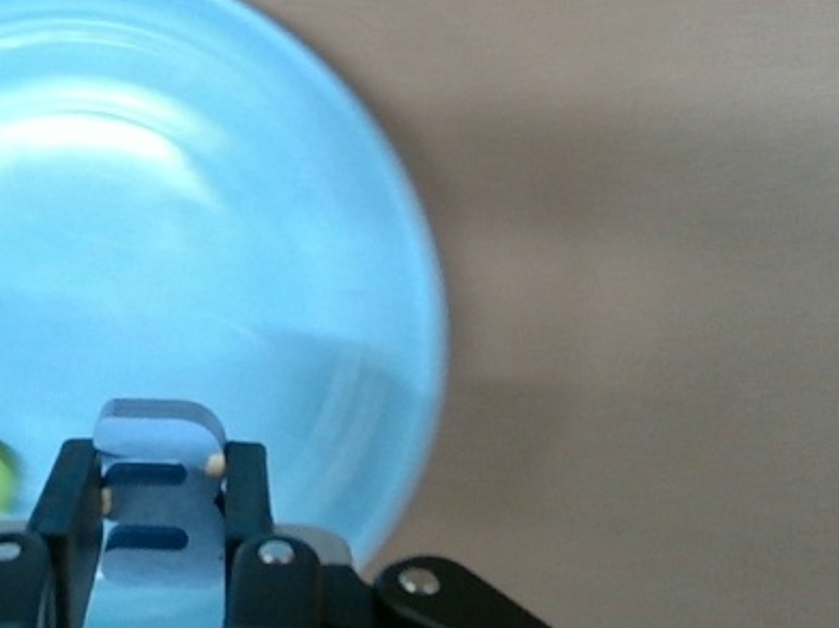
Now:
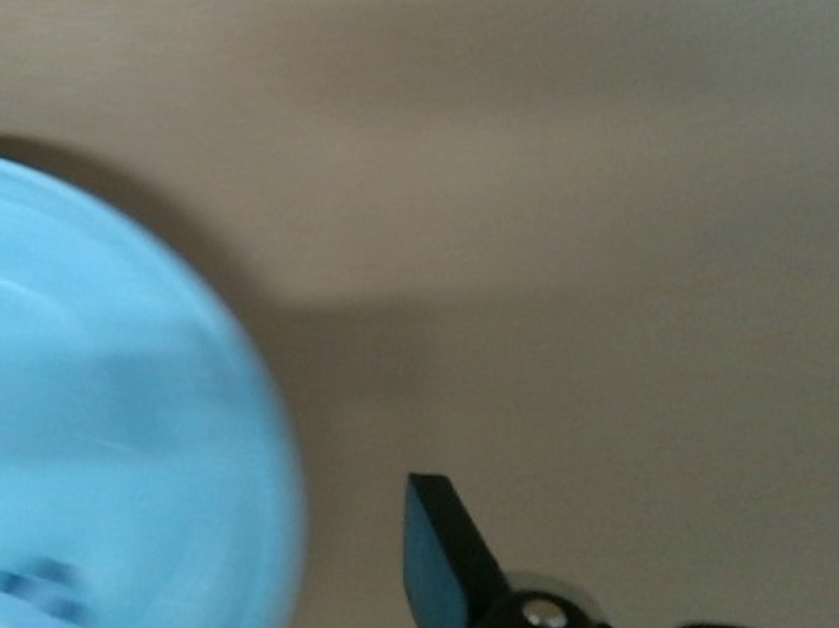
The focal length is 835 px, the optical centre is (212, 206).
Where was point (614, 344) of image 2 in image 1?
[788, 324]
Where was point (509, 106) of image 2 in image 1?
[738, 55]
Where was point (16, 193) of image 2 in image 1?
[216, 42]
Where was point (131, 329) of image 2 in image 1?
[296, 210]
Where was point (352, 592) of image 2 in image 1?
[452, 533]
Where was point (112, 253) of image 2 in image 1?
[299, 125]
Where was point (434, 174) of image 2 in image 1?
[643, 111]
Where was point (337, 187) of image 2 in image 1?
[541, 106]
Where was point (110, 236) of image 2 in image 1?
[307, 104]
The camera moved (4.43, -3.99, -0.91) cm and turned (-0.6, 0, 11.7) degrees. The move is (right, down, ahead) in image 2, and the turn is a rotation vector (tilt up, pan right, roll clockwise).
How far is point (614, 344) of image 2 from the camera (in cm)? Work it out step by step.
In image 1: (788, 324)
Lens distortion: small
With the camera's turn undone = (788, 324) rotated by (0.6, 0, -11.7) degrees = (799, 196)
Disparity in x = 799 − 614 = 185 px
Pixels from centre = 799 − 212 = 587 px
Depth = (focal length × move right − pixels from centre × move ahead) ÷ disparity = (835 × 4.43 − 587 × (-0.91)) ÷ 185 = (3699.05 − (-534.17)) ÷ 185 = 4233.22 ÷ 185 = 22.9 cm
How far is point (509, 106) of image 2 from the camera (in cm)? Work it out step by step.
In image 1: (738, 55)
Lens distortion: small
With the camera's turn undone = (738, 55) rotated by (0.6, 0, -11.7) degrees = (697, -58)
Disparity in x = 697 − 509 = 188 px
Pixels from centre = 697 − 212 = 485 px
Depth = (focal length × move right − pixels from centre × move ahead) ÷ disparity = (835 × 4.43 − 485 × (-0.91)) ÷ 188 = (3699.05 − (-441.35)) ÷ 188 = 4140.4 ÷ 188 = 22.0 cm
